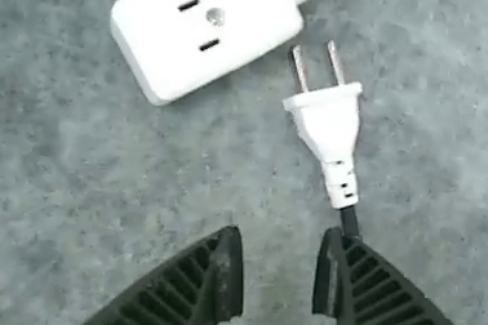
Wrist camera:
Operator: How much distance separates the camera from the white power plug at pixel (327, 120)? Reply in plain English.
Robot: That's 18.0 cm.
